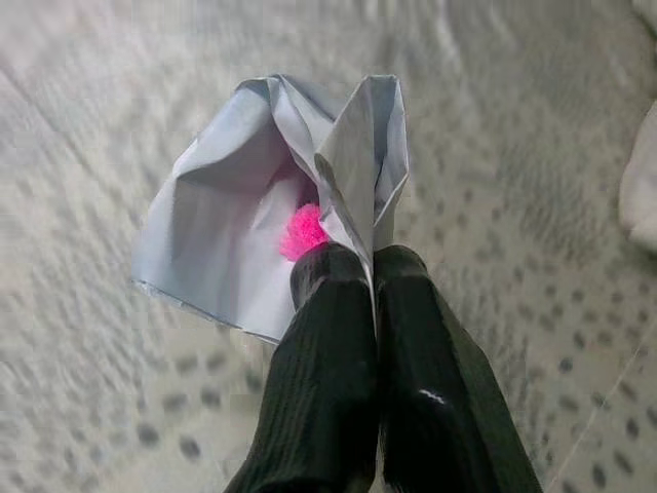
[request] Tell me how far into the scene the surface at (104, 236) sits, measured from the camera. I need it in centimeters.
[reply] Roughly 18.3 cm.
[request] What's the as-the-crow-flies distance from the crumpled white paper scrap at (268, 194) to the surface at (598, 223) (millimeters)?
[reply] Around 233 mm.
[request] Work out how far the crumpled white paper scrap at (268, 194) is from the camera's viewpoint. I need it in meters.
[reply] It's about 0.123 m away.
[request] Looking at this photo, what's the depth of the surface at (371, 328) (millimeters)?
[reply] It's 67 mm away.
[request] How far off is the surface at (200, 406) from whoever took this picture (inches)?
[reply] Approximately 5.8 in.
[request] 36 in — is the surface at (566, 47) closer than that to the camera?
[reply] Yes
